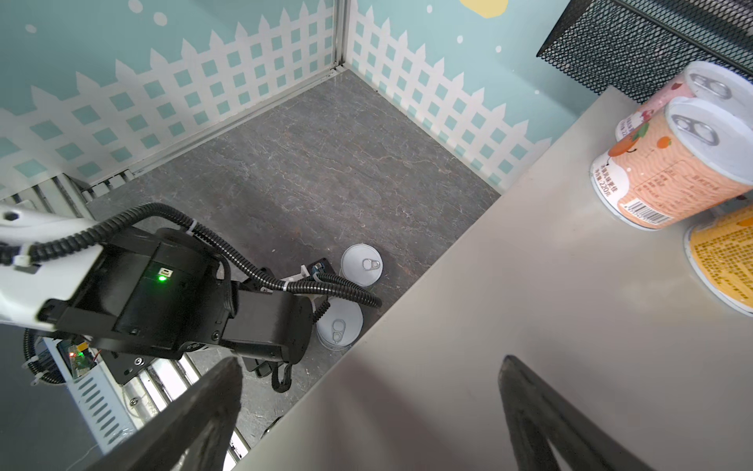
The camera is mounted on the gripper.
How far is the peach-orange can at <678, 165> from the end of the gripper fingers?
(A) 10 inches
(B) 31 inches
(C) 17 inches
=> (A)
